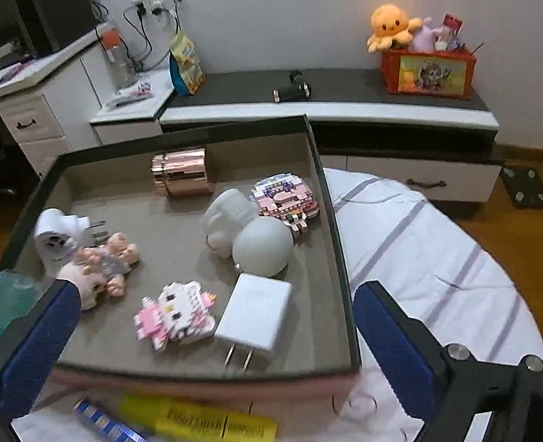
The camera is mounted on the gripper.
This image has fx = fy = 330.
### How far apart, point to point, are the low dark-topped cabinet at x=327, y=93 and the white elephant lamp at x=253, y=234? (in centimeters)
Close to 93.8 centimeters.

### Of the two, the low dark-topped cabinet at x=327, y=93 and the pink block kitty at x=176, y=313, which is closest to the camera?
The pink block kitty.

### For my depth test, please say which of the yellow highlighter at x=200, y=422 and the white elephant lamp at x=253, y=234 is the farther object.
Probably the white elephant lamp.

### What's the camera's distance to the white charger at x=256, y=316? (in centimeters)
Depth: 20.6 centimeters.

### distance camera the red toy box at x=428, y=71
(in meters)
Its depth is about 0.919 meters.

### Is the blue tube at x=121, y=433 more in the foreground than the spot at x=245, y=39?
yes

